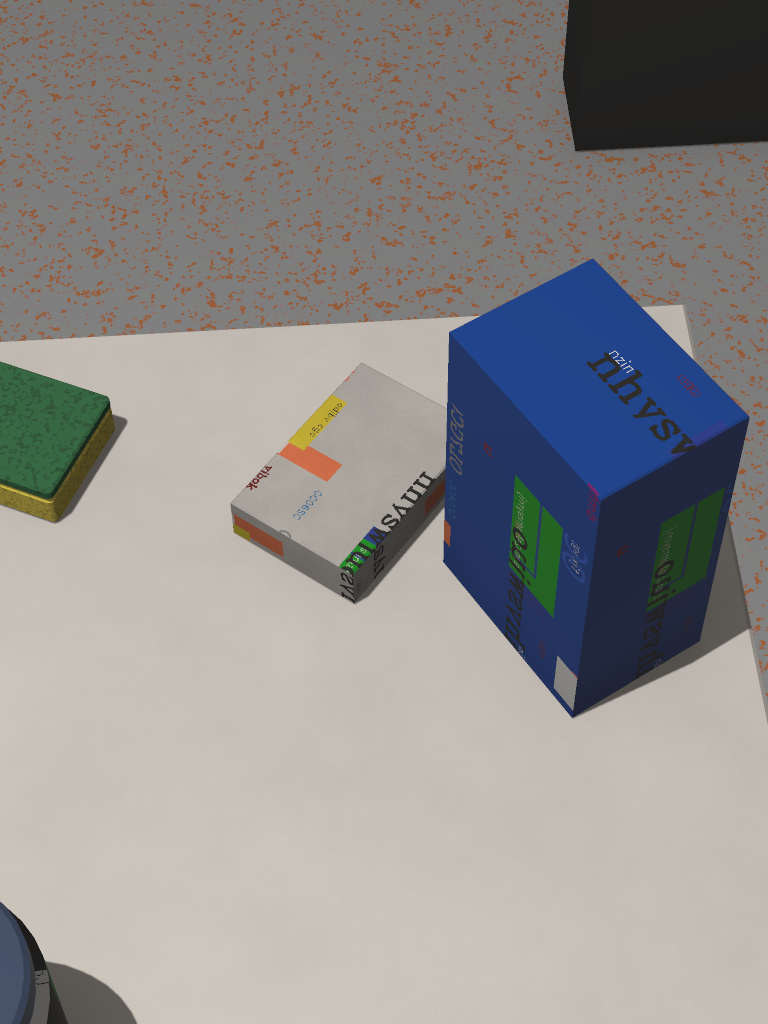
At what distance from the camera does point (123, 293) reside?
2.00 metres

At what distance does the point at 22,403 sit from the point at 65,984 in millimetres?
273

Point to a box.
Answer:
(586,482)

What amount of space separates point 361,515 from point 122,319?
3.812 ft

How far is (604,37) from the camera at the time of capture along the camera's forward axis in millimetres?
1987

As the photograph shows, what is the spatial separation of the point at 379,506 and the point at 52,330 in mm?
1169

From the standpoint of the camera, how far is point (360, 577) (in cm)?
85.7

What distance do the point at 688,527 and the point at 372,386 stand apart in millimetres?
199

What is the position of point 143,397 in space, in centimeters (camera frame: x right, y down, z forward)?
(-11.4, -5.4, 93.6)

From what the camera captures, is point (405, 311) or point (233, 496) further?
point (405, 311)

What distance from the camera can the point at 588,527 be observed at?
0.73 metres

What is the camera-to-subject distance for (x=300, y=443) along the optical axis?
88.9cm

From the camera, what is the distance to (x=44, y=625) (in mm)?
862

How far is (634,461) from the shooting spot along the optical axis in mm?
715

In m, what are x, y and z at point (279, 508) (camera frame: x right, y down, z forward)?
(-0.046, -0.002, 0.868)

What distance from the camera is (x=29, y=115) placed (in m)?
2.16

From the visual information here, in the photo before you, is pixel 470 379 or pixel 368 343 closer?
pixel 470 379

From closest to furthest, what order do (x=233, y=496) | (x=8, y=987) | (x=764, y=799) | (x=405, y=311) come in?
(x=8, y=987)
(x=764, y=799)
(x=233, y=496)
(x=405, y=311)
